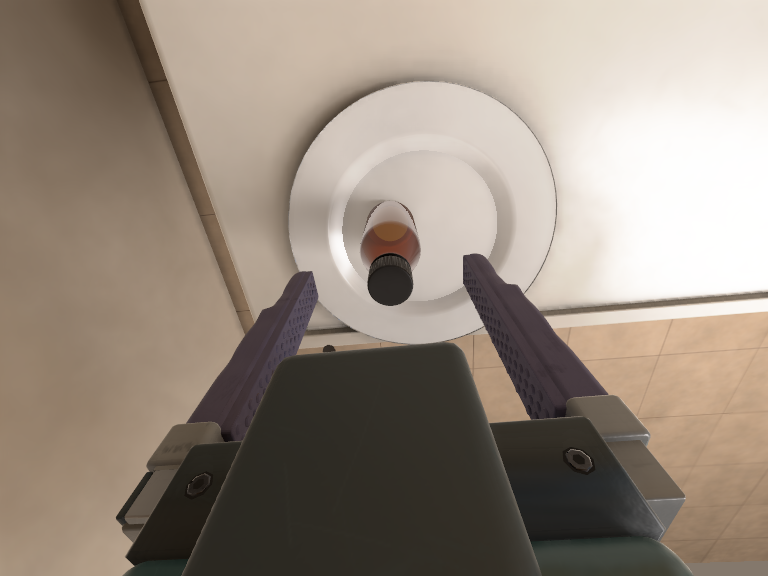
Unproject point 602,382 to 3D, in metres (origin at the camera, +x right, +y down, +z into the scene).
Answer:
(1.130, 0.489, 1.583)

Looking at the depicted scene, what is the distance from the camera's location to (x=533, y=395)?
0.284 feet

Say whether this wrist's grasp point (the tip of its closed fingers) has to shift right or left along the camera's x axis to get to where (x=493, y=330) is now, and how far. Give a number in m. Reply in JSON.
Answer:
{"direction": "right", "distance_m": 0.040}

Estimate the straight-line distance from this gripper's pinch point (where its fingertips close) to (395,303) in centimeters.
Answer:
2.6

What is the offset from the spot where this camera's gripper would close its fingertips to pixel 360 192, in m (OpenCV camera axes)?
(-0.025, -0.086, 0.128)

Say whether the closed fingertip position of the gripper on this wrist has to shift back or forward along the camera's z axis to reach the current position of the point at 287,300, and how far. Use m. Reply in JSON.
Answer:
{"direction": "back", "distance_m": 0.031}

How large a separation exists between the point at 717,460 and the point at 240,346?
2880 mm

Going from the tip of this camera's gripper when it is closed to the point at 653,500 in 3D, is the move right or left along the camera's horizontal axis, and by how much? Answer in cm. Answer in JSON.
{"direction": "right", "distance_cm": 4.6}

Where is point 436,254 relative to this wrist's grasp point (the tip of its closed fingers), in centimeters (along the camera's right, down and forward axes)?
(5.3, -2.9, 15.5)

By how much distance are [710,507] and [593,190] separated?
3.10 metres

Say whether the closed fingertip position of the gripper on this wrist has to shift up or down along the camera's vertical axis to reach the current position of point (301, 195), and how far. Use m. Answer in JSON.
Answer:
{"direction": "up", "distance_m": 0.080}

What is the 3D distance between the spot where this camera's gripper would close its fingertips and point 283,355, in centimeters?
7.3

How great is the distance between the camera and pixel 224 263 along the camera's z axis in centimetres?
131.8

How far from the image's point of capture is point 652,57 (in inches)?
9.81

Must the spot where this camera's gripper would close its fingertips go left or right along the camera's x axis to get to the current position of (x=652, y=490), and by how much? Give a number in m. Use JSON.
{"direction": "right", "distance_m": 0.047}

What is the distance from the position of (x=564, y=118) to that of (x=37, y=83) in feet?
3.58

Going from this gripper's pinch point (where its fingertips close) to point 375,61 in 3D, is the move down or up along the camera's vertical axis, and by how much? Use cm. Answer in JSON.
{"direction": "up", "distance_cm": 18.2}

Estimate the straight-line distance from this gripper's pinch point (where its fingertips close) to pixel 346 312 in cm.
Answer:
18.5

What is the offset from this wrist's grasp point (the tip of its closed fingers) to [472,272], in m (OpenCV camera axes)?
(0.039, -0.001, -0.024)

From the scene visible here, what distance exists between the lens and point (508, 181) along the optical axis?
0.919ft
